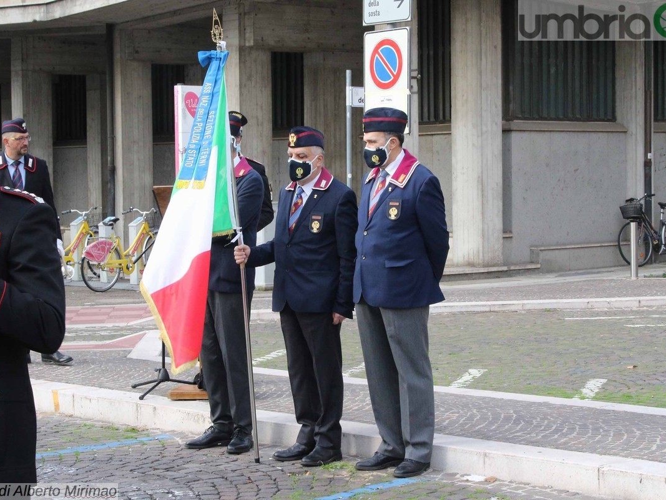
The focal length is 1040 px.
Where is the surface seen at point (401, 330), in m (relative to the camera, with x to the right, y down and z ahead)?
(0.39, 0.46, 5.89)

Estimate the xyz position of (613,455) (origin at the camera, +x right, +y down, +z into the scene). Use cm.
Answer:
(155, 114, 573)

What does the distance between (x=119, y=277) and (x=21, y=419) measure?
54.9ft

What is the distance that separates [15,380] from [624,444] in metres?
3.98

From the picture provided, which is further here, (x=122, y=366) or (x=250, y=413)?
(x=122, y=366)

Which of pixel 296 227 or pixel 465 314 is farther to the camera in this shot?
pixel 465 314

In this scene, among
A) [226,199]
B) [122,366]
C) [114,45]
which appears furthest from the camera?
[114,45]

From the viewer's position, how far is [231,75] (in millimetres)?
19510

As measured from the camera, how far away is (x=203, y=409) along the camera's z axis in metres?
7.55

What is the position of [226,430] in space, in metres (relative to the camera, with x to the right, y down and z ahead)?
(-0.71, 1.20, 6.91)

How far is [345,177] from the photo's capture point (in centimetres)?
2144

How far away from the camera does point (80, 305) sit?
53.3 ft

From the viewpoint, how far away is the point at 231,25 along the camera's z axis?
762 inches

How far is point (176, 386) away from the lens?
8530mm

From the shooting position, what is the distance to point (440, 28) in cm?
1808

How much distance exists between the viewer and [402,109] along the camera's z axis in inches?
441

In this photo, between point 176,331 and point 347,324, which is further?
point 347,324

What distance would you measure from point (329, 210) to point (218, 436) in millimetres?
1728

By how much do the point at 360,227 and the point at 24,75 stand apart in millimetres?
20990

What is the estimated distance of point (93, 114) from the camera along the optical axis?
2722 cm

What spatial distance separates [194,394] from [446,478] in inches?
109

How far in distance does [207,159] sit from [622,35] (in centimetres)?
1459

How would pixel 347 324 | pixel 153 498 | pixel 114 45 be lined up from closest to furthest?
pixel 153 498
pixel 347 324
pixel 114 45
